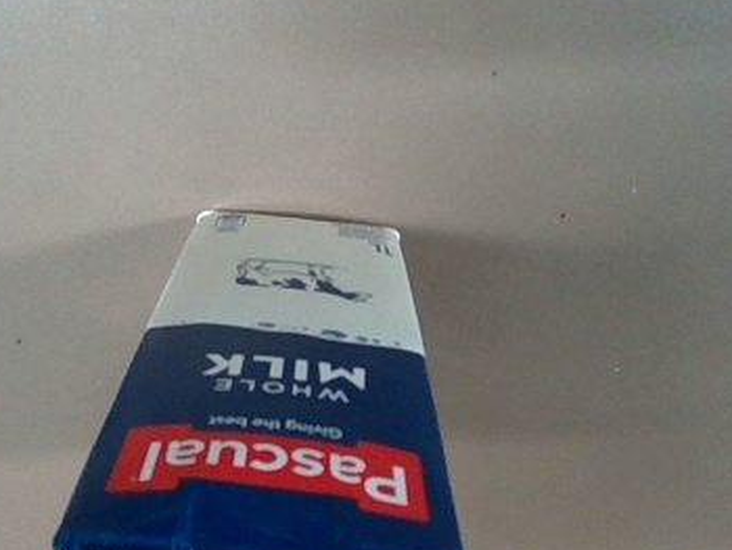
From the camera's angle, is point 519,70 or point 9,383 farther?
point 9,383

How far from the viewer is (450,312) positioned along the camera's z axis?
0.322 metres

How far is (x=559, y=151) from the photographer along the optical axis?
30.1cm

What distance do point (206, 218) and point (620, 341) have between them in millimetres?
170

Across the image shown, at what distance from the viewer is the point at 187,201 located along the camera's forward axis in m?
0.301

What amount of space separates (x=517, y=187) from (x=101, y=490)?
20.8 cm

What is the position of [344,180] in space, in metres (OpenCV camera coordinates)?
(-0.009, -0.034, 0.301)

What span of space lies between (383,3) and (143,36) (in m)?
0.082

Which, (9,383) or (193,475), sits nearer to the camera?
(193,475)

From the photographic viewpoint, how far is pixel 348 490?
0.480ft

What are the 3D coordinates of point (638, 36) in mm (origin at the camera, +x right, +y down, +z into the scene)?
(92, -80, 289)

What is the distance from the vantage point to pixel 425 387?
18.8cm

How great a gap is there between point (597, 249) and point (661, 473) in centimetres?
11.1

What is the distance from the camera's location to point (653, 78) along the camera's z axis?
0.964ft

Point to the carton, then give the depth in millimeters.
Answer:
(275, 469), 148 millimeters

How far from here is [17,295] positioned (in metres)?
0.310

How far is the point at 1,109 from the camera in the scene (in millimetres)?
285

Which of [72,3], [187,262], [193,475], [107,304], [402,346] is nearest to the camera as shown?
[193,475]
